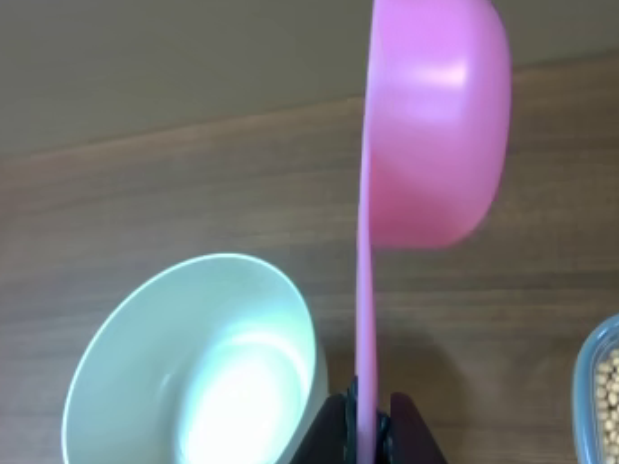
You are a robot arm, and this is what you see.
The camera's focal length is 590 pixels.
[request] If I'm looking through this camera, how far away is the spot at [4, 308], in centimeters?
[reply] 62.8 cm
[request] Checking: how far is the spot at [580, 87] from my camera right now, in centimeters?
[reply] 48.8 cm
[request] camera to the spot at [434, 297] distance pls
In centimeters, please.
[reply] 43.4 cm
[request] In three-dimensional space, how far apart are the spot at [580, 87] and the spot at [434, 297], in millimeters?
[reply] 235 mm
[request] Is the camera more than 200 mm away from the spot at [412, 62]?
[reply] No
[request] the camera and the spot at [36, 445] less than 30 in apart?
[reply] Yes
